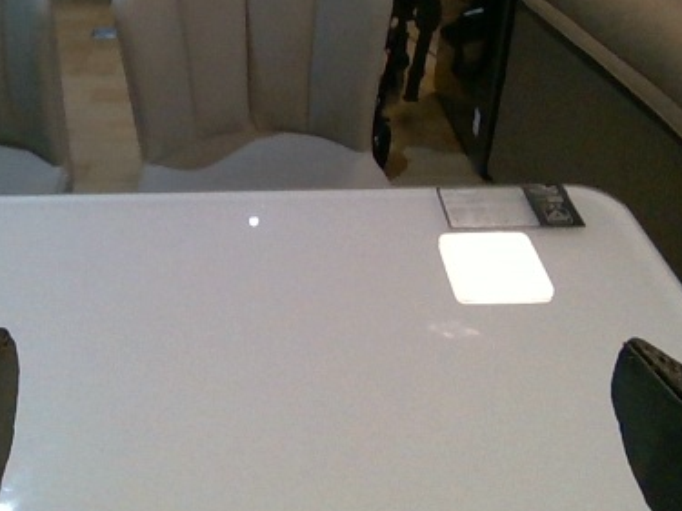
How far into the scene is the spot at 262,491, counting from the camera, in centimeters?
Maybe 49.5 centimeters.
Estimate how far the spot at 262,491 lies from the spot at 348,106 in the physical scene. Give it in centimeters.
About 79.0 centimeters apart.
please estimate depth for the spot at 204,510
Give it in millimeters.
Roughly 477 millimeters from the viewpoint.
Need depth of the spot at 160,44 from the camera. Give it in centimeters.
Its depth is about 106.3 centimeters.
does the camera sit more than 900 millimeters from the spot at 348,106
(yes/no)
Yes.
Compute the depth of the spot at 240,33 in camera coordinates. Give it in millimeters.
Depth: 1120 millimeters.
